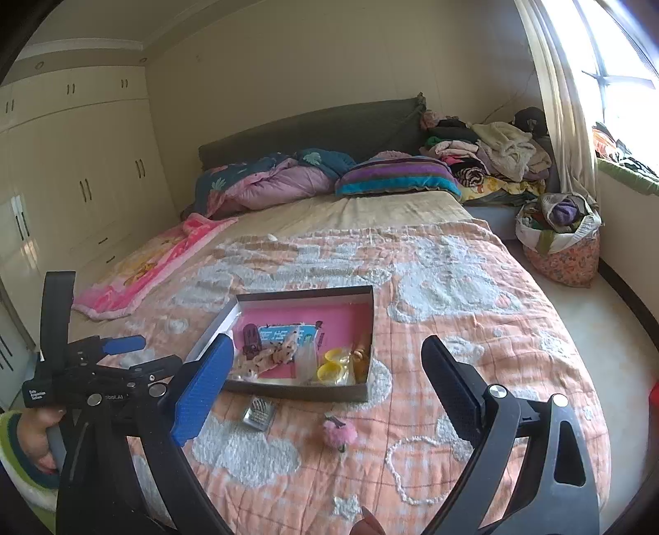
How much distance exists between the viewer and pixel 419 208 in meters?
0.940

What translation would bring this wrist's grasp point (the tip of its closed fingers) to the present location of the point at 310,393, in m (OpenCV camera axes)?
(-0.023, 0.121, 0.168)

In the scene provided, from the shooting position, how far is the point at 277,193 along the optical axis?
1394 millimetres

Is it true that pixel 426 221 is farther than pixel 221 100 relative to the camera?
No

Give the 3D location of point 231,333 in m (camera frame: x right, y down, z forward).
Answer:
(-0.192, 0.127, 0.473)

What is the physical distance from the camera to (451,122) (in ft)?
5.048

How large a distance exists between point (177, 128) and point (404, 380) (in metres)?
3.160

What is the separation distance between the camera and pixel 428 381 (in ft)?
0.970

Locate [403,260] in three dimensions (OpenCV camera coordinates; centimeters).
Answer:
(18.6, -2.3, 60.4)

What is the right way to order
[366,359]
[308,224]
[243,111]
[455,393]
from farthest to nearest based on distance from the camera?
[243,111], [308,224], [366,359], [455,393]

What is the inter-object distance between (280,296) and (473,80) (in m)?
2.408

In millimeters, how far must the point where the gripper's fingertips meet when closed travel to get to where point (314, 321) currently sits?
338

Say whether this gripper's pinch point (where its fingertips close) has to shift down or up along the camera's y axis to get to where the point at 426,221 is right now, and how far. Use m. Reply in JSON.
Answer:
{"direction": "up", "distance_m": 0.203}

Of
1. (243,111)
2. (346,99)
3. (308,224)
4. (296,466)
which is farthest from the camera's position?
(243,111)

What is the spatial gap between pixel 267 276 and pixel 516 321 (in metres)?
0.571

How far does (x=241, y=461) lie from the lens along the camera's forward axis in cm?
23.8

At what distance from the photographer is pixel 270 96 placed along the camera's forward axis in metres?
1.969

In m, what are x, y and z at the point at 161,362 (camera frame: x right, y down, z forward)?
(-0.142, 0.079, 0.172)

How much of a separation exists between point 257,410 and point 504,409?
31.1 cm

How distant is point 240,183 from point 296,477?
1.438 meters

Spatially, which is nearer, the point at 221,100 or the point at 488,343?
the point at 488,343

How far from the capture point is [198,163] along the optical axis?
7.753 ft

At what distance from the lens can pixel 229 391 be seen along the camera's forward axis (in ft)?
1.108

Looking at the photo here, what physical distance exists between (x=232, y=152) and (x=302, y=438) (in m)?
2.455

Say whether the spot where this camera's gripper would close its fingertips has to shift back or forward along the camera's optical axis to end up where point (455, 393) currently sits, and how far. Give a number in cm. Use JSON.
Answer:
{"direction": "back", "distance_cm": 4.8}

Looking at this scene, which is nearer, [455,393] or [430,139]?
[455,393]

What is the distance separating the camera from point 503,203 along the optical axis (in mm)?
1315
